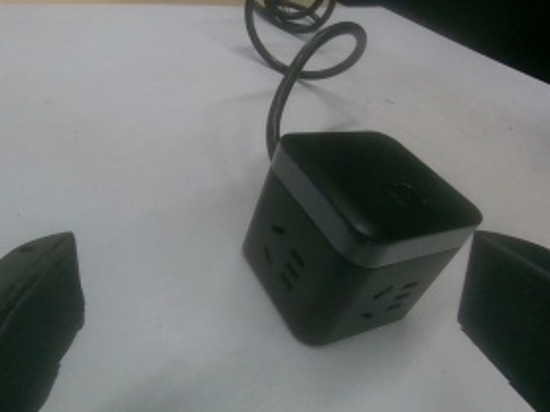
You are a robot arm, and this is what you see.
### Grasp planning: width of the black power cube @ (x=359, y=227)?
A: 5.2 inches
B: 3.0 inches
B

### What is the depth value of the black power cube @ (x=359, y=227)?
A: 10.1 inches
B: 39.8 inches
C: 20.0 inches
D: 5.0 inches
D

